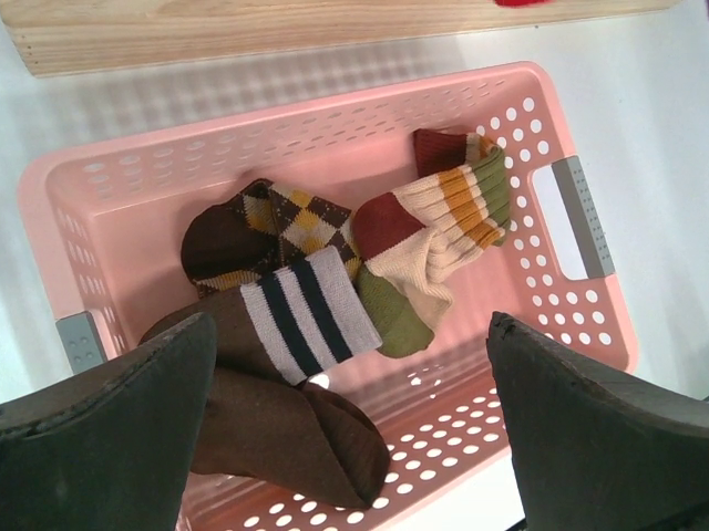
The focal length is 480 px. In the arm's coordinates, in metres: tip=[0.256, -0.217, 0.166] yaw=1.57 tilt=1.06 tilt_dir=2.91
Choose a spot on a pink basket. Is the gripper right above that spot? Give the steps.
Pink basket: pixel (113, 194)
Going straight down, the gripper lands at: (264, 327)
Error right in the image ≈ -0.080 m
Error up in the image ≈ 0.070 m
Image right, in the arm's axes = (cos(yaw), sin(yaw)) = (cos(1.57), sin(1.57)) = (0.001, 1.000)
Image up, in the arm's axes = (-sin(yaw), cos(yaw)) = (-1.000, 0.001)
Move = error right × image right + error up × image up = -0.080 × (0.001, 1.000) + 0.070 × (-1.000, 0.001) = (-0.070, -0.080) m
Goal = tip + move = (0.256, -0.217) + (-0.070, -0.080) = (0.186, -0.297) m
Length of the move = √((-0.070)² + (-0.080)²) = 0.106 m
Lined up (within 0.02 m)? 0.106 ≥ 0.02, so no
